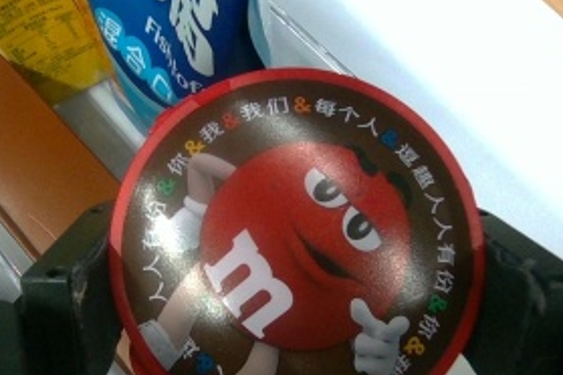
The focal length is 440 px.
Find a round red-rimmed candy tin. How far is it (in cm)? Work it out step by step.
Position in the image: (295, 230)
Edges: (111, 256), (481, 256)
Span in the image = 481 - 111 = 370 px
True span: about 6.7 cm
Depth = focal length * true span / span in the image = 440 * 6.7 / 370 = 8.0 cm
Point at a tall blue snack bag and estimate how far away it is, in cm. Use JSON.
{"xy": [168, 9], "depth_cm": 12.8}
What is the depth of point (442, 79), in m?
0.270
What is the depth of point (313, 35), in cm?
27.8
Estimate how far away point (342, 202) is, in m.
0.081
